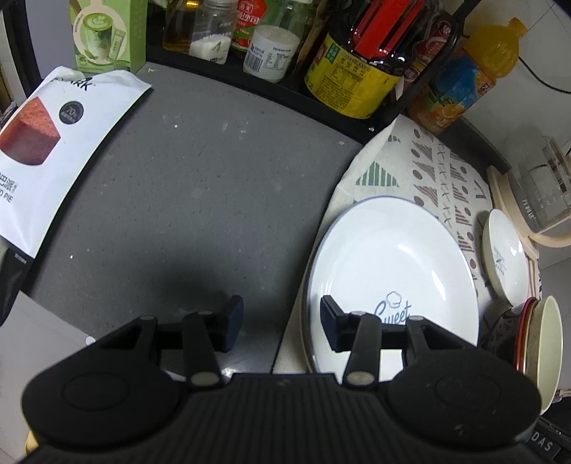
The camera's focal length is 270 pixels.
Prompt: Of the dark sauce bottle @ (371,60) and the spot at pixel (259,85), which is a longer way from the camera?
Response: the spot at pixel (259,85)

Prompt: How long would a straight line from the patterned cloth @ (421,167) to the orange juice bottle @ (470,78) be, in centimetres?
Response: 17.6 centimetres

Prompt: Need to know if the spot at pixel (294,42) is further from the camera than the patterned cloth @ (421,167).
Response: nope

Prompt: I'd like to know how much farther the spot at pixel (472,210) is than the spot at pixel (447,258) from where the camera is. Answer in centimetres.
Response: 12.9 centimetres

Prompt: Is the orange juice bottle @ (470,78) set back farther from the camera than the spot at pixel (305,418)?
Response: yep

Prompt: how far away is the spot at pixel (301,14) from the camera in this shot
Answer in centimetres.
Response: 21.7 centimetres

Prompt: Please give distance of the dark sauce bottle @ (371,60) from the spot at pixel (139,129). Answer in centimetres.
Response: 24.8 centimetres

